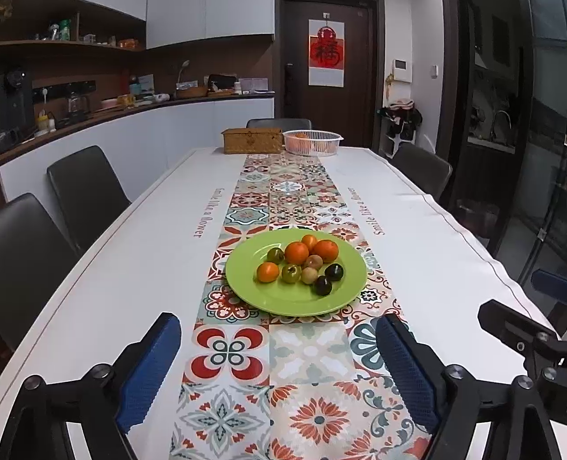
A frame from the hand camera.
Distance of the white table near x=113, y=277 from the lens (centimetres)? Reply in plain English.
That's 40.9 cm.
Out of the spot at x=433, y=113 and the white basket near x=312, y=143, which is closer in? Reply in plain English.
The white basket near x=312, y=143 is closer.
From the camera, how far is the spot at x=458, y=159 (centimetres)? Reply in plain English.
174.6 cm.
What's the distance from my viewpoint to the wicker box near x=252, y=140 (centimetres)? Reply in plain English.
Depth: 111.7 cm.
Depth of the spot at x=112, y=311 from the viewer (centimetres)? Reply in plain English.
33.9 cm.
